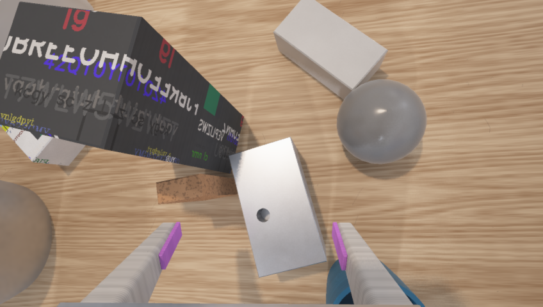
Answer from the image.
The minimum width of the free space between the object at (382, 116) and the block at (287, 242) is 0.029 m.
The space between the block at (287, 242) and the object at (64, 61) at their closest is 0.009 m.
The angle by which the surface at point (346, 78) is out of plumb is 90 degrees.
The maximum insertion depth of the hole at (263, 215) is 0.014 m.
